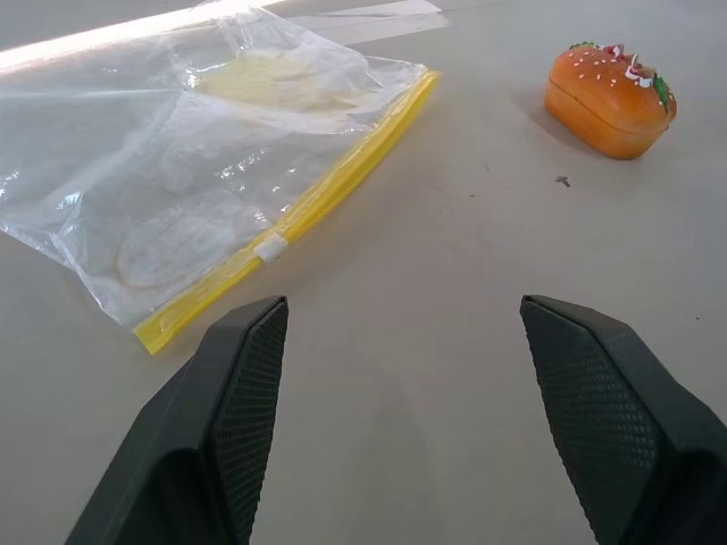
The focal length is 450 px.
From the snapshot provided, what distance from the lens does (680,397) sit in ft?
0.20

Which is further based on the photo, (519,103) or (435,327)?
(519,103)

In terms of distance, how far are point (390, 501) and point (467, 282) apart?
8.5cm

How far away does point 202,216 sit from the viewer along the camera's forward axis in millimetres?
177

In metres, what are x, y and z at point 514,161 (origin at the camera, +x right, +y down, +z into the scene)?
(0.074, -0.058, 0.223)

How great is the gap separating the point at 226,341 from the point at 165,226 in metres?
0.12

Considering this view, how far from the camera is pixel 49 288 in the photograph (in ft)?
0.49

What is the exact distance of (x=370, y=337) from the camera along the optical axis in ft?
0.47

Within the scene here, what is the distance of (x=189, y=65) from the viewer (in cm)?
26.7

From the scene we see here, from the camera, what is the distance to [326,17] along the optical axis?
32.7 centimetres

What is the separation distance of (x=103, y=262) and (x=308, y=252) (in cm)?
7.3

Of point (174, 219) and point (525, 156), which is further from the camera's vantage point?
point (525, 156)

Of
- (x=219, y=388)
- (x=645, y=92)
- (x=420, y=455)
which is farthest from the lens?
(x=645, y=92)

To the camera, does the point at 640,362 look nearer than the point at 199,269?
Yes

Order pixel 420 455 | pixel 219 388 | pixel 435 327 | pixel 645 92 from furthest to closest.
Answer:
pixel 645 92, pixel 435 327, pixel 420 455, pixel 219 388

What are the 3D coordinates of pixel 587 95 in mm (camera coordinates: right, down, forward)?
(117, -96, 235)

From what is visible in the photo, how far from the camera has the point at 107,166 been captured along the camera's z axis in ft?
0.63

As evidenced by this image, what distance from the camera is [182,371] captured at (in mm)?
69

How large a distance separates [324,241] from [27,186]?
0.13 meters

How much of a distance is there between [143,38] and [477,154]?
23.8cm

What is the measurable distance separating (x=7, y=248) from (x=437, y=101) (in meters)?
0.21

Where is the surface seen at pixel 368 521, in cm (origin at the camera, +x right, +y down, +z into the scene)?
(0.0, 5.6, 10.2)

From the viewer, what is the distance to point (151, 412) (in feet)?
0.20
